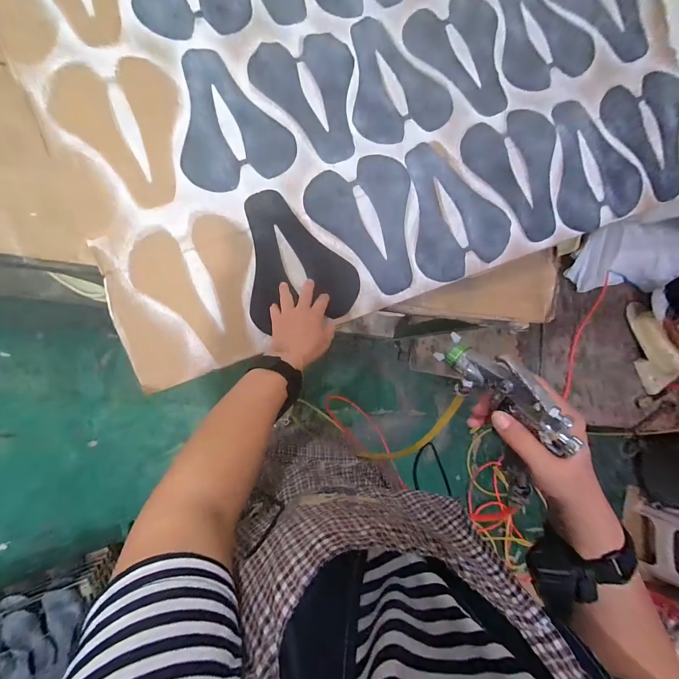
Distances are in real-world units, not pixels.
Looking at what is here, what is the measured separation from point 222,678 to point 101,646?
6.3 centimetres

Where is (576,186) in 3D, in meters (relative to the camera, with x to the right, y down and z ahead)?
(0.463, -0.299, 0.633)

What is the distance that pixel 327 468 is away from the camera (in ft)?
1.74

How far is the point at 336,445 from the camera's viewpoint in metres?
0.67

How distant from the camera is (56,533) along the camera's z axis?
1.07 metres

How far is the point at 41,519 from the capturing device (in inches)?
42.73

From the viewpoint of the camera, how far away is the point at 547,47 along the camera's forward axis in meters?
0.64

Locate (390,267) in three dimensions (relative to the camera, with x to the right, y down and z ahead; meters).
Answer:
(0.090, -0.129, 0.578)

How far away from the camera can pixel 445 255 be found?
1.934ft

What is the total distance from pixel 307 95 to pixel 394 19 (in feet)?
0.82

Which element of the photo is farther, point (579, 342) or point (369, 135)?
point (579, 342)

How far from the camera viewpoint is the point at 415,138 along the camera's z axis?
0.59 meters

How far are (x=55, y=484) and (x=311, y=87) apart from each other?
1.41m

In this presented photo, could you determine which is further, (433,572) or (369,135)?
(369,135)

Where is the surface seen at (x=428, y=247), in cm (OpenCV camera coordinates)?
(16.1, -16.6, 58.7)

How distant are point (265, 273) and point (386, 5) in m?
0.59

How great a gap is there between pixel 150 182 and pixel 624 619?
777mm

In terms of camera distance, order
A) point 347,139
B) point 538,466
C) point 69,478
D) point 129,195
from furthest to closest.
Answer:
point 69,478, point 347,139, point 129,195, point 538,466

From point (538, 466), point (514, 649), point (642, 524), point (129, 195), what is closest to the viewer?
point (514, 649)

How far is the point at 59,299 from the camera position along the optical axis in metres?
1.01

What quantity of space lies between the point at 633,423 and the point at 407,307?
4.895ft

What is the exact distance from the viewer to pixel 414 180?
1.911 feet

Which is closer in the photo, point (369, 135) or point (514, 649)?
point (514, 649)
